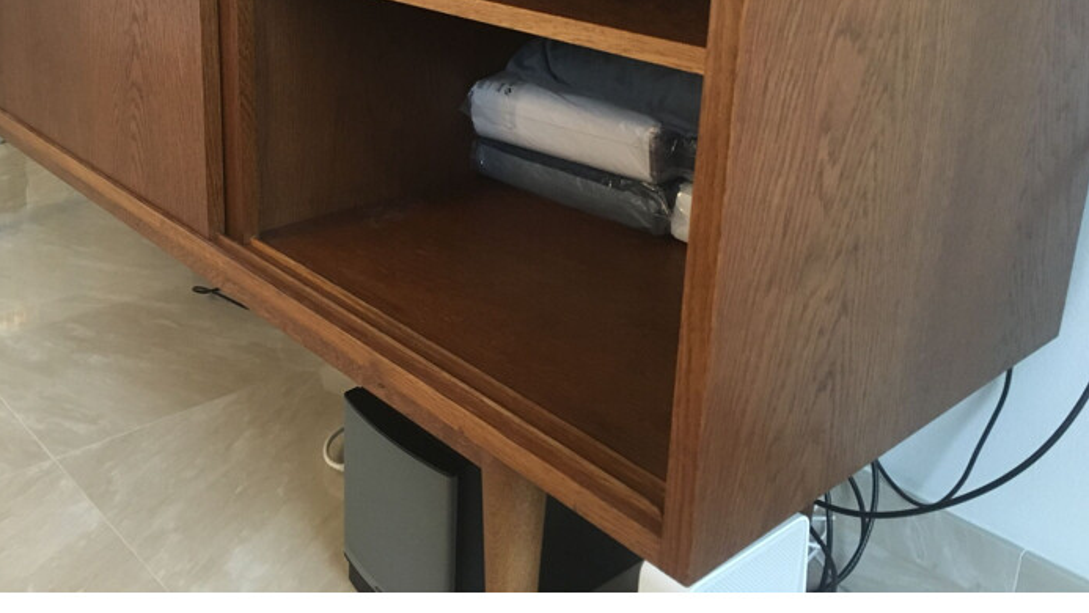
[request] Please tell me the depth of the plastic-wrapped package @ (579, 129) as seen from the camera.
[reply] 1.44 m
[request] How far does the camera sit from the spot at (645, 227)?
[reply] 1.43 m
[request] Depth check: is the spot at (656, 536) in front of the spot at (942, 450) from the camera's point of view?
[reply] yes
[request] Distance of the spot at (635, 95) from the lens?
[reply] 1.48 m
